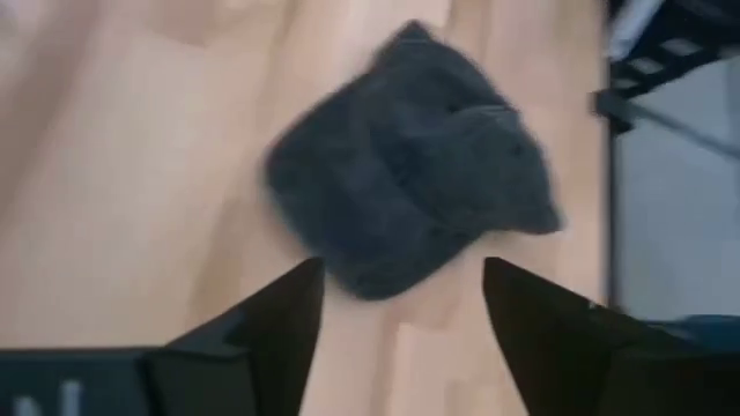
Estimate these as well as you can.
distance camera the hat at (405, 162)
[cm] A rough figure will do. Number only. 25
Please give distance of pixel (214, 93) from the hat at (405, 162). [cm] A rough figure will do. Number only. 15
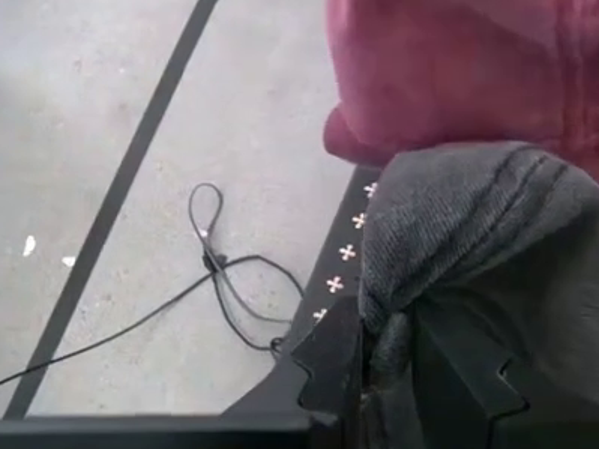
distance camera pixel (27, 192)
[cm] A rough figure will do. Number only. 166
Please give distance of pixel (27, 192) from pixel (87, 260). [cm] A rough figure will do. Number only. 36
